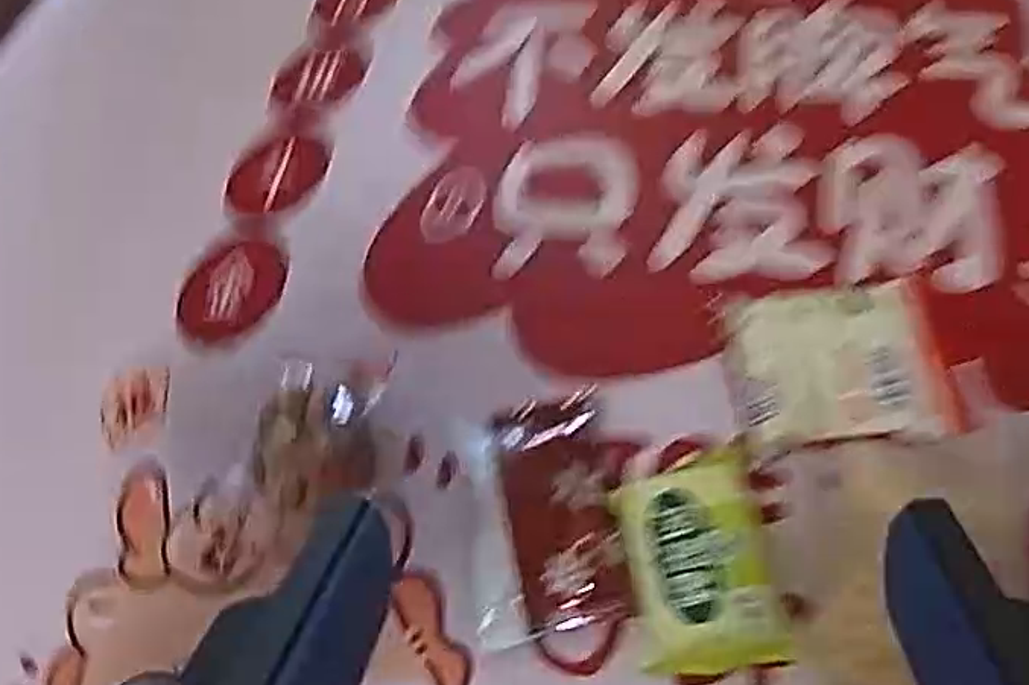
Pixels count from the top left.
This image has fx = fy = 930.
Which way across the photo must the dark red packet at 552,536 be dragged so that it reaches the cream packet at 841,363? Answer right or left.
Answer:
right
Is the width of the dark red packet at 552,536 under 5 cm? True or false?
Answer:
true
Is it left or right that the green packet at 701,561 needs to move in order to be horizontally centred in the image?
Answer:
left
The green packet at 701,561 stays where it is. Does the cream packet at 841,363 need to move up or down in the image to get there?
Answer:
down
